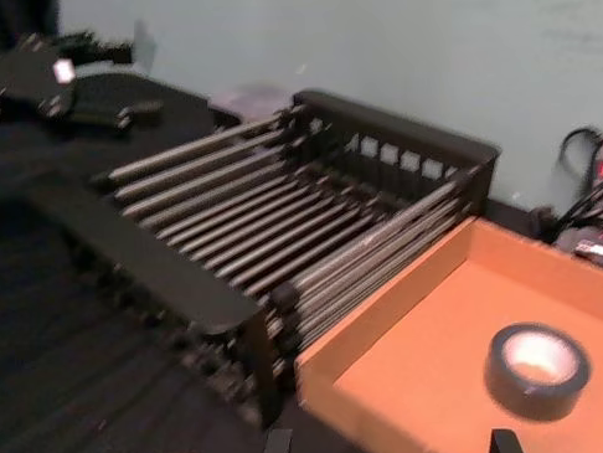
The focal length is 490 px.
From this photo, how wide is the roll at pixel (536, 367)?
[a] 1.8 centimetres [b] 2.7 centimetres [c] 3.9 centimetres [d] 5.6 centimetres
[d] 5.6 centimetres

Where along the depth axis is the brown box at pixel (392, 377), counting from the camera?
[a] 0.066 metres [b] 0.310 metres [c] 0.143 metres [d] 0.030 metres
[b] 0.310 metres

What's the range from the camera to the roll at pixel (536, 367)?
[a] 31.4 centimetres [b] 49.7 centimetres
[a] 31.4 centimetres

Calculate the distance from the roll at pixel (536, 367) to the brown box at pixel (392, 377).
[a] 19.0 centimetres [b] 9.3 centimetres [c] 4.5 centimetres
[b] 9.3 centimetres

